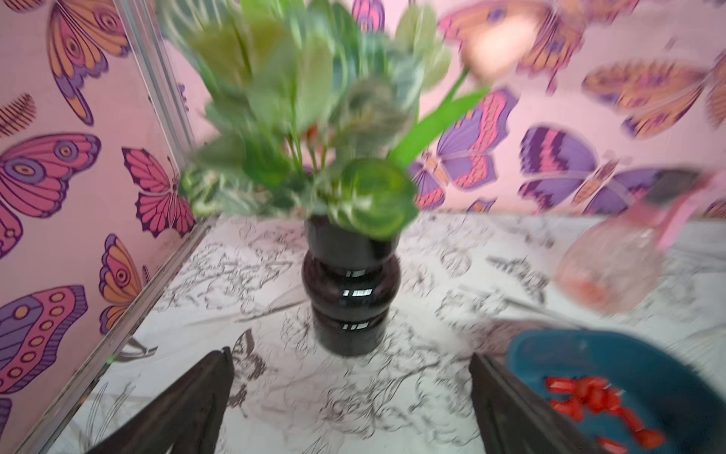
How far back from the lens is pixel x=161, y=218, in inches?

17.7 inches.

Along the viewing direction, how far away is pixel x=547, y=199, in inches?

19.4 inches.

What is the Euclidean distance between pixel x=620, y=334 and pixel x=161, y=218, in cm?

63.1 centimetres.

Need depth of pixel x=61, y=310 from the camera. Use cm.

30.2 centimetres.

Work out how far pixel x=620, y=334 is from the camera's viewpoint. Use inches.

9.3 inches.

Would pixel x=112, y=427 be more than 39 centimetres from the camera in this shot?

No.

